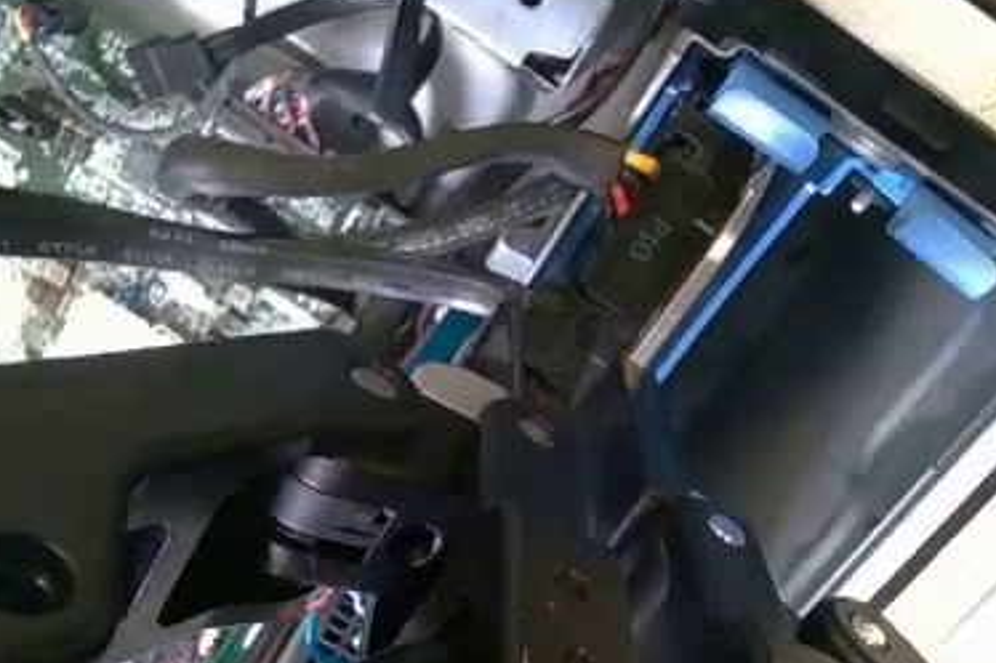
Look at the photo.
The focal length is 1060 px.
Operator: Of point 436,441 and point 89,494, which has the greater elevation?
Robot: Point 89,494.
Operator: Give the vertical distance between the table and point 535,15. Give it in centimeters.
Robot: 8.5 centimetres.
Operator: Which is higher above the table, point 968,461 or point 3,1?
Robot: Point 968,461.
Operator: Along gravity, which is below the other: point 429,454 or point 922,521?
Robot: Point 922,521.
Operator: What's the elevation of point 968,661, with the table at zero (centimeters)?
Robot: 0.0 centimetres.
